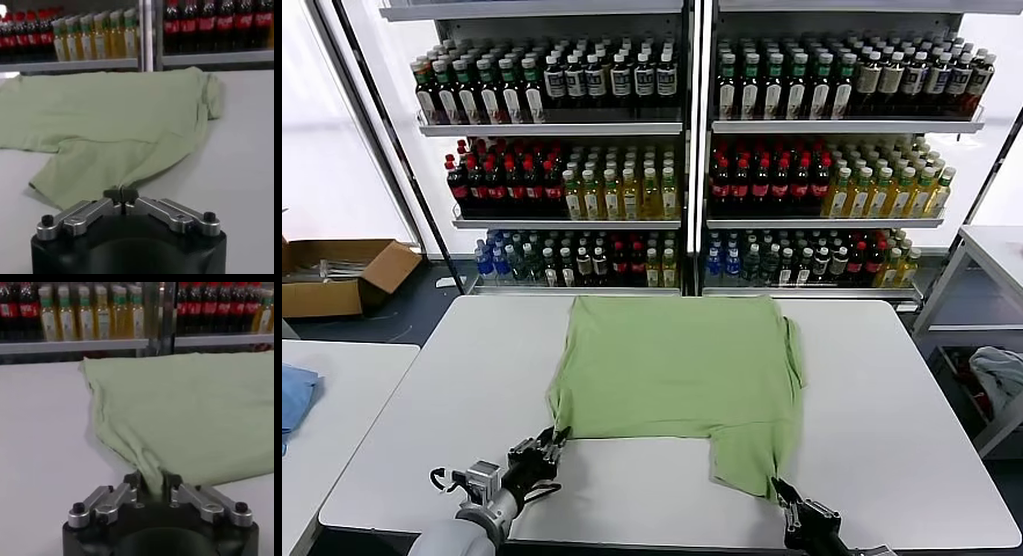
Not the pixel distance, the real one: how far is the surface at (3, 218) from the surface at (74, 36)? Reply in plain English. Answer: The straight-line distance between the surface at (3, 218) and the surface at (74, 36) is 90.9 cm.
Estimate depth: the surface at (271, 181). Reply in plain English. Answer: The z-distance from the camera to the surface at (271, 181) is 28.2 cm.
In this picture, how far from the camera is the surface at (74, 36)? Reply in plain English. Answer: The camera is separated from the surface at (74, 36) by 99.5 cm.
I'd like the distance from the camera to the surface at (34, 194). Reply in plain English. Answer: In camera coordinates, the surface at (34, 194) has a depth of 28.1 cm.
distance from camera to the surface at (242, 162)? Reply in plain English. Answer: The distance from the camera to the surface at (242, 162) is 31.7 cm.
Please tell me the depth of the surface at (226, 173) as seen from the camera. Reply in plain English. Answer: The distance between the camera and the surface at (226, 173) comes out to 29.8 cm.
